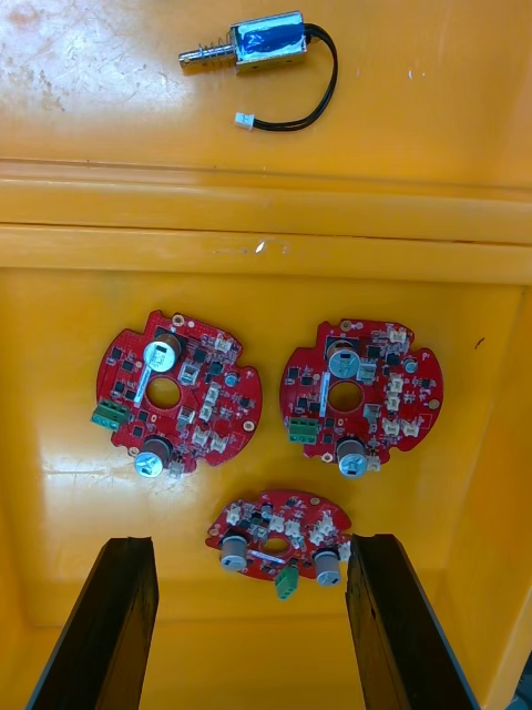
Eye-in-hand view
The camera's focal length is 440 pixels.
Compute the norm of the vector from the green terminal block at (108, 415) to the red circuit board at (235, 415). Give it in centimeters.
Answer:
6.8
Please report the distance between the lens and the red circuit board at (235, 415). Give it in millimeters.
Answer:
239
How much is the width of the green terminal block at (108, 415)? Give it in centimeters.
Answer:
1.7
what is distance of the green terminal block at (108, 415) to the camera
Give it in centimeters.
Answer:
23.2
